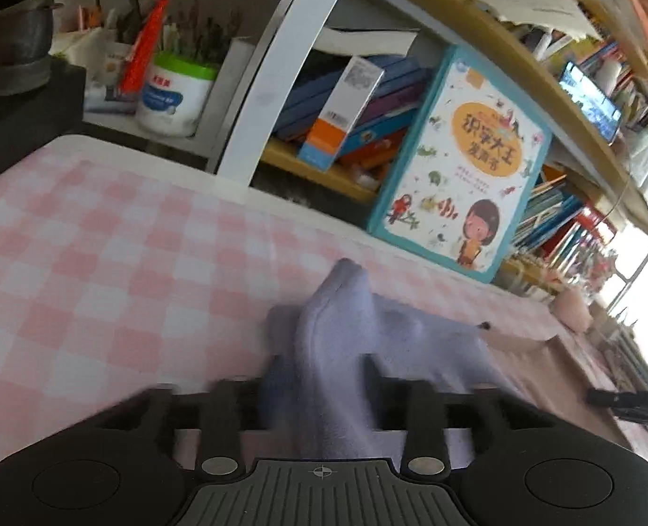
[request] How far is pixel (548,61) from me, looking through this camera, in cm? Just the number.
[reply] 41.8
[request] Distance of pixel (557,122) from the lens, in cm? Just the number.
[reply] 50.8
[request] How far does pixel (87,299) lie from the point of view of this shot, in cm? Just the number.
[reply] 16.4
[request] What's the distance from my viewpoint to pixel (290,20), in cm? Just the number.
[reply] 29.2
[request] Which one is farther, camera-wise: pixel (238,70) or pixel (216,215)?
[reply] pixel (238,70)
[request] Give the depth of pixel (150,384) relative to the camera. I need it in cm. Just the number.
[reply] 14.6
